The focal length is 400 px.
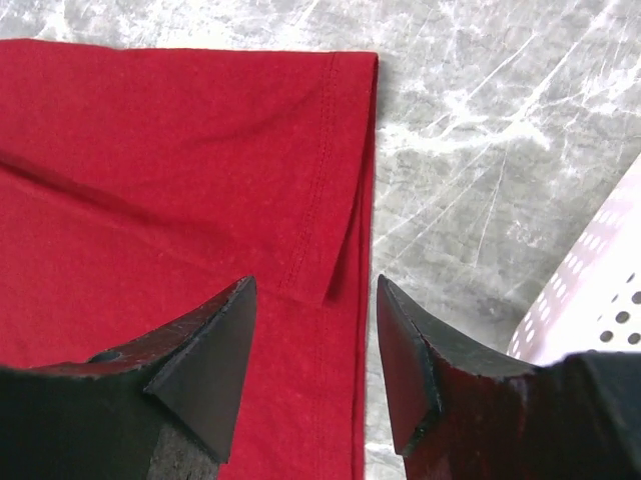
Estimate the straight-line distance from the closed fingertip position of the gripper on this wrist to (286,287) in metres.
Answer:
0.071

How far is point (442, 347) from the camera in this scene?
0.082 m

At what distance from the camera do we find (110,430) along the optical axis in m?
0.057

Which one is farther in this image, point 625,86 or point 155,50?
point 155,50

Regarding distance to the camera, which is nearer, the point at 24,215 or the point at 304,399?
the point at 304,399

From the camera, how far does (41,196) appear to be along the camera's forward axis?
0.253m

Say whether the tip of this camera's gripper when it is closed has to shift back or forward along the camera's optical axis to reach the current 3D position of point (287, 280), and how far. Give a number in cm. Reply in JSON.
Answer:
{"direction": "forward", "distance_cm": 6.9}

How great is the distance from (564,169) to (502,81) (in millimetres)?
53

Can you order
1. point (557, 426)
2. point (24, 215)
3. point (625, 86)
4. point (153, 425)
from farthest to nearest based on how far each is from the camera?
1. point (24, 215)
2. point (625, 86)
3. point (153, 425)
4. point (557, 426)

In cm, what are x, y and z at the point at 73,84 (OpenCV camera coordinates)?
(-15.2, -9.2, 23.3)

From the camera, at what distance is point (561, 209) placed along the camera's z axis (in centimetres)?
19.3

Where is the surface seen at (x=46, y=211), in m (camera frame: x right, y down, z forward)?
(-0.185, -0.017, 0.255)

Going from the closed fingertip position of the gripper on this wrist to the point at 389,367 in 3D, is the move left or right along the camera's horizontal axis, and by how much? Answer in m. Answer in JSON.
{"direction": "right", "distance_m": 0.023}

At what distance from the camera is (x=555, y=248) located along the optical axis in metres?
0.197

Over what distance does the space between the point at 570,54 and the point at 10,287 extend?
14.50 inches

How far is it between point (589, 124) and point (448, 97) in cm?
6.7

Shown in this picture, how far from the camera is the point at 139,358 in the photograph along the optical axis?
74mm

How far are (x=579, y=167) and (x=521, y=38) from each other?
6.8cm

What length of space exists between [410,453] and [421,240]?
13.5 cm

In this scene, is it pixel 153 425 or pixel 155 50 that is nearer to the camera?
pixel 153 425

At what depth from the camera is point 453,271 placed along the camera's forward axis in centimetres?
20.9

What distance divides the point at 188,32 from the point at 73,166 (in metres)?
0.110

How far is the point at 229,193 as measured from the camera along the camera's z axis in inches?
8.87

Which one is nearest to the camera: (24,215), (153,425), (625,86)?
(153,425)

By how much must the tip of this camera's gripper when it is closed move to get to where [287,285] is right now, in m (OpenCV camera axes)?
(-0.017, 0.008, 0.068)

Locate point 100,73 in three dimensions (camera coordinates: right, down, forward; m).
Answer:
(-0.133, -0.096, 0.227)

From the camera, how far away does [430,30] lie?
0.637 feet
